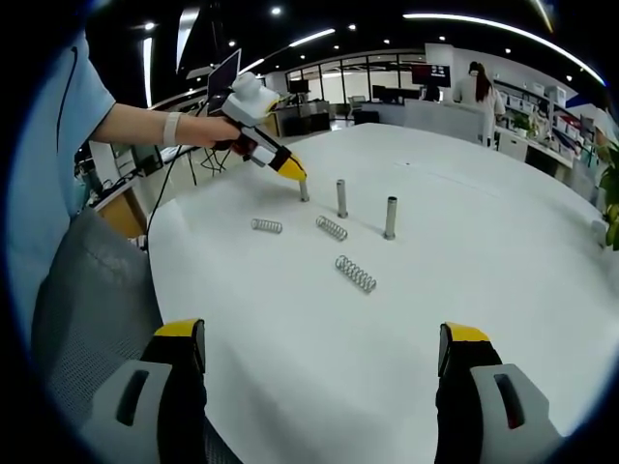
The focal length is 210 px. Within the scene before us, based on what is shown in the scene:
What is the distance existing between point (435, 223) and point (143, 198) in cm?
374.6

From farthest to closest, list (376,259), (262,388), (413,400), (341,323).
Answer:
(376,259), (341,323), (262,388), (413,400)

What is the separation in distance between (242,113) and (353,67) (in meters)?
6.254

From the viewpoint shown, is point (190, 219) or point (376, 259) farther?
point (190, 219)

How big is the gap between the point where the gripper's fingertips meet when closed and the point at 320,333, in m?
0.055

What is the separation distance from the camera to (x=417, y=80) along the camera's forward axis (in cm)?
218.9

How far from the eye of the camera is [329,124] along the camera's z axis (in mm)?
4561

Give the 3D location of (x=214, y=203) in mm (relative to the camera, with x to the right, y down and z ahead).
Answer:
(-235, -75, 421)

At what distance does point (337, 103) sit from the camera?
474.0cm

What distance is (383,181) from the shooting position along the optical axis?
403 mm

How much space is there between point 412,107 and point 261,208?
1.121 meters

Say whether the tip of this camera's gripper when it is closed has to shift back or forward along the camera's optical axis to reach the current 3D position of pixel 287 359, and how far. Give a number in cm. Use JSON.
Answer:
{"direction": "forward", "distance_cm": 3.0}

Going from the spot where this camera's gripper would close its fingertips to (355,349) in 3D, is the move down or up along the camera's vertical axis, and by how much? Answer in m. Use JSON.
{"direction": "down", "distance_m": 0.036}

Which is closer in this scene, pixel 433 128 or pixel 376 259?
pixel 376 259

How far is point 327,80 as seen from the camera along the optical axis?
4718 mm

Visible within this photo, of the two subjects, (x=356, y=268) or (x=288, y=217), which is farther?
(x=288, y=217)

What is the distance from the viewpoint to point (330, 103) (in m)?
4.600

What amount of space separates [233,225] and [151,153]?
19.266 feet

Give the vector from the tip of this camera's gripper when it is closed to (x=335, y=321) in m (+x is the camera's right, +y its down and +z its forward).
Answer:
(0.012, 0.019, 0.056)

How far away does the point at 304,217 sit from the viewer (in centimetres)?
32.6

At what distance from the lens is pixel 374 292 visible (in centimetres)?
20.2

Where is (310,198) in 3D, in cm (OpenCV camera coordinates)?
(-1.2, -6.9, 37.3)

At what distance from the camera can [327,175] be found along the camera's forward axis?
451 millimetres

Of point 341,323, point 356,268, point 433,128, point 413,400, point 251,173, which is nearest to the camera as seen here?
point 413,400

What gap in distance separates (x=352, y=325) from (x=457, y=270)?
14.5cm

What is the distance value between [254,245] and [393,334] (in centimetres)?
21.5

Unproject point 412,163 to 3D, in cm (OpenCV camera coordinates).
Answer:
(25.0, -19.1, 47.7)
